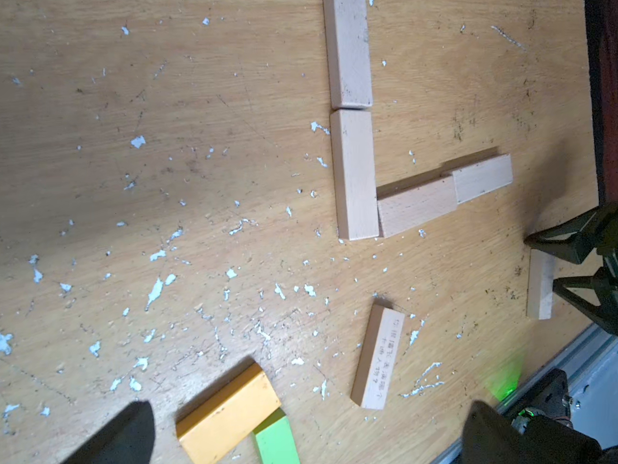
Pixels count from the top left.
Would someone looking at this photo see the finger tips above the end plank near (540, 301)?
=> No.
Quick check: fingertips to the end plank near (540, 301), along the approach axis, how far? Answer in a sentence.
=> Depth-wise, along the approach, the end plank near (540, 301) lies in front of the fingers by 23.5 cm.
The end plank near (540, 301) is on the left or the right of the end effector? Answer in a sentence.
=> In this image, the end plank near (540, 301) sits on the gripper's right.
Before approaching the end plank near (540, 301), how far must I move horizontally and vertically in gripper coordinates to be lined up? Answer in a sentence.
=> The sideways and vertical offset from the gripper's axis to the end plank near (540, 301) is 27.4 cm to the right and 14.1 cm down.
